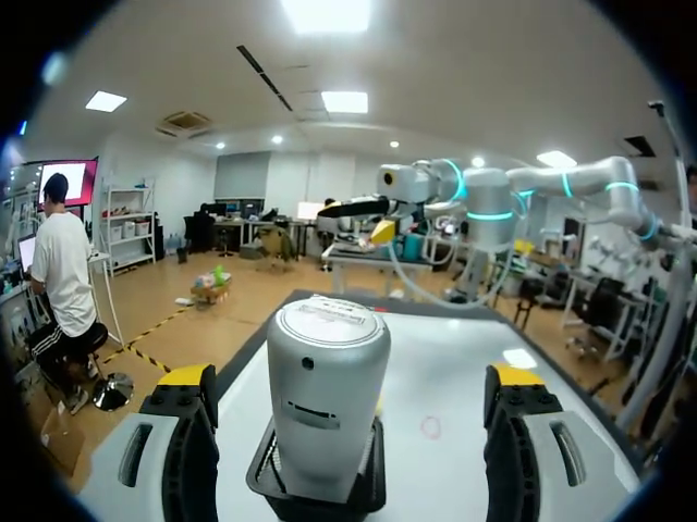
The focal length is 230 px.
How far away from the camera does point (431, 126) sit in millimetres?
2993

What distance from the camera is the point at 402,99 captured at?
7.683ft

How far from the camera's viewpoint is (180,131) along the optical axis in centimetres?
275.8

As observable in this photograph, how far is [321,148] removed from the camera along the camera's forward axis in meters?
4.48

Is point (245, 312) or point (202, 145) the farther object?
point (202, 145)

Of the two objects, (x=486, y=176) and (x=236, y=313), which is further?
(x=236, y=313)

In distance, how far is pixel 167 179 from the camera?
3392 mm

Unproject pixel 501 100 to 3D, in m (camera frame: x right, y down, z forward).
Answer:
(1.696, -1.948, 1.699)

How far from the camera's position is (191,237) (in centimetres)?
434.4

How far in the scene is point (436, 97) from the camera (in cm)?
211.6

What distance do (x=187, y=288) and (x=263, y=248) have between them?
190.7cm

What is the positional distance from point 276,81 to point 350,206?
2.77m

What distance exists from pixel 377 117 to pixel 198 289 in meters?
3.40

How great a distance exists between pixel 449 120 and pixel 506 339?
11.050ft

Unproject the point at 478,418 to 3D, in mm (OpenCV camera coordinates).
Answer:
(173, 207, 236)

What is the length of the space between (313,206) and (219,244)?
7.889ft

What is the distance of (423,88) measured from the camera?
77.99 inches

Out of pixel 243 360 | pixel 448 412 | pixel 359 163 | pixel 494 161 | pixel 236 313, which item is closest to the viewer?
pixel 448 412

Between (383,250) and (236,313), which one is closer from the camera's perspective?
(383,250)

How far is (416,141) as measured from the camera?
3675mm

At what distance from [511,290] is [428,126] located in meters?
3.09

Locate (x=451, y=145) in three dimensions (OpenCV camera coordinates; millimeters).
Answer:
(1775, -2272, 3505)

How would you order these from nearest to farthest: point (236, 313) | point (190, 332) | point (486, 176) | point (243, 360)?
1. point (243, 360)
2. point (486, 176)
3. point (190, 332)
4. point (236, 313)
